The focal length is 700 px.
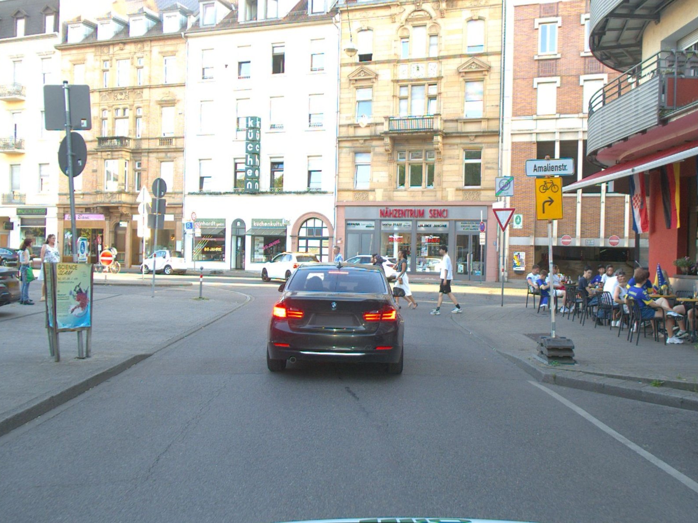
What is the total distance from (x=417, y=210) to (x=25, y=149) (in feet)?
107

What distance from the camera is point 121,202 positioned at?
51.4m

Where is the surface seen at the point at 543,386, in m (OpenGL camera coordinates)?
(2.47, -1.51, -8.83)

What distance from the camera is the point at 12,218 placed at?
186 ft

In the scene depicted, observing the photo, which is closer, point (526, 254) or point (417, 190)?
point (526, 254)

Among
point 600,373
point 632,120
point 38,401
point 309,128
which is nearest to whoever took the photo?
point 38,401

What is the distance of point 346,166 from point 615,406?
38.9m

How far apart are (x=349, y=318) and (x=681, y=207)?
995 centimetres

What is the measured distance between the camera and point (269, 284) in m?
33.2

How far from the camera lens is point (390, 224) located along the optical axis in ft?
146

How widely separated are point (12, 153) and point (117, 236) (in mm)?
11230

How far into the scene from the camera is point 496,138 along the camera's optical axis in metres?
41.9

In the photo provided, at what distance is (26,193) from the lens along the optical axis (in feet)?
184

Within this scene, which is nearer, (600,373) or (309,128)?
(600,373)

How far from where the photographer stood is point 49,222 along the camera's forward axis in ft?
182

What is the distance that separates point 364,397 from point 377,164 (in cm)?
3807

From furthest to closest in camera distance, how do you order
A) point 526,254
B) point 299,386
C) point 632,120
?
point 526,254, point 632,120, point 299,386

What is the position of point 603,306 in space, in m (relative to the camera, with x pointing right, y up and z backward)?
(5.70, -0.95, -15.55)

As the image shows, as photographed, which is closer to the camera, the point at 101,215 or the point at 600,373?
the point at 600,373

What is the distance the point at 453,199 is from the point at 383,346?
35260 mm

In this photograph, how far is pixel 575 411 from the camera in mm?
7467

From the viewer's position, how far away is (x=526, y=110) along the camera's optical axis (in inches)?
1623

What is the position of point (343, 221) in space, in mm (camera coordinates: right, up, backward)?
(-329, 2481, -45735)
